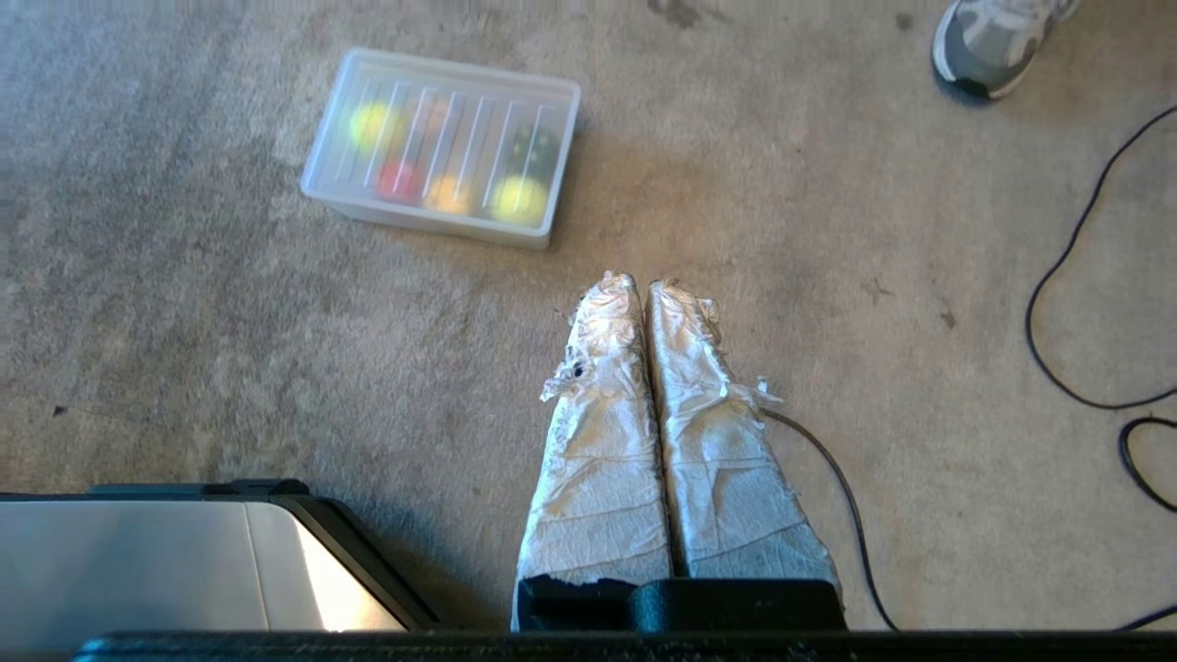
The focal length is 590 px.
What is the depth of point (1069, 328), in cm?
66.7
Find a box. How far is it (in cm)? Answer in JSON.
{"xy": [432, 220], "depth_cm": 64.7}
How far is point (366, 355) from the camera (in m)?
0.67
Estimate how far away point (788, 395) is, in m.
0.65
